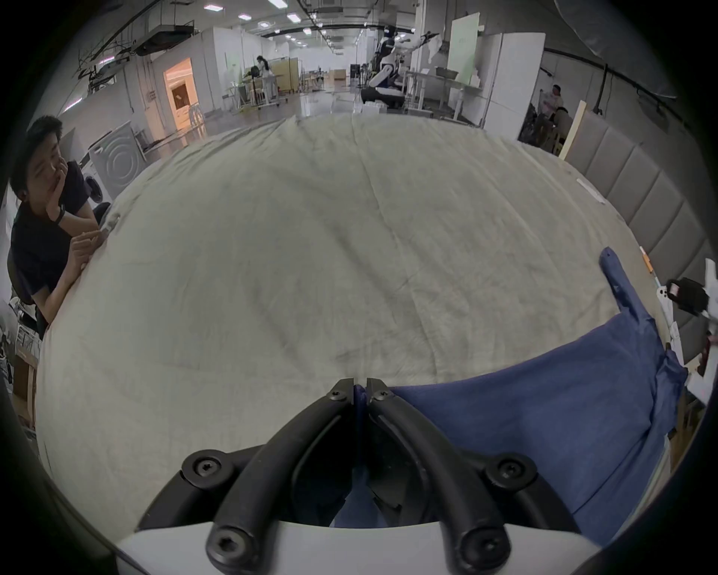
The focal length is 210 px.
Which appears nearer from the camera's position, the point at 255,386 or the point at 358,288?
the point at 255,386

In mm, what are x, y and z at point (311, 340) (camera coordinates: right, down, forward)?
(-36, 39, 153)

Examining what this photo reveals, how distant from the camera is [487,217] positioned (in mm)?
246

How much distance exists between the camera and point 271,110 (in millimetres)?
2902

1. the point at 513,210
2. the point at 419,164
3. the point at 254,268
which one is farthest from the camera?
the point at 419,164

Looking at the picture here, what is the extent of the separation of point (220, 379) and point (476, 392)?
0.608 ft

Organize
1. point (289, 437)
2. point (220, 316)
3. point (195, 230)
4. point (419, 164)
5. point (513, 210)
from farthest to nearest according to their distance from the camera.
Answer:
point (419, 164), point (513, 210), point (195, 230), point (220, 316), point (289, 437)

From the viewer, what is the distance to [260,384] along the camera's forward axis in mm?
133

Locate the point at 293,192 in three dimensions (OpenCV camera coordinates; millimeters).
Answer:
(-89, -129, 260)

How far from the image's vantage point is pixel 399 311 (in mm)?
168

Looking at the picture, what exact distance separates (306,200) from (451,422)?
27.1 cm

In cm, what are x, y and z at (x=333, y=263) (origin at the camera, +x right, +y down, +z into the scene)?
(-2.4, -2.3, 19.3)

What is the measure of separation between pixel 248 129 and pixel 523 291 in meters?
0.802

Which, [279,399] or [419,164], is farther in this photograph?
[419,164]

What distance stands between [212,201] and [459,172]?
0.416 meters

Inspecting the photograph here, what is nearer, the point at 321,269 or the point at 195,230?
the point at 321,269

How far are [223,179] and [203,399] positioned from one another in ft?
1.173

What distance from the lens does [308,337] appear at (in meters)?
0.154

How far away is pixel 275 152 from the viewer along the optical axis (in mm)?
350

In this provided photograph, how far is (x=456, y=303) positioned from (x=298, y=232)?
0.171 m

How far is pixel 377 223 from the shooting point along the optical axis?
0.225m

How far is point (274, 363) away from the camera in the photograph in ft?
0.466

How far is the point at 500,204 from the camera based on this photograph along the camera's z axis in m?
0.270
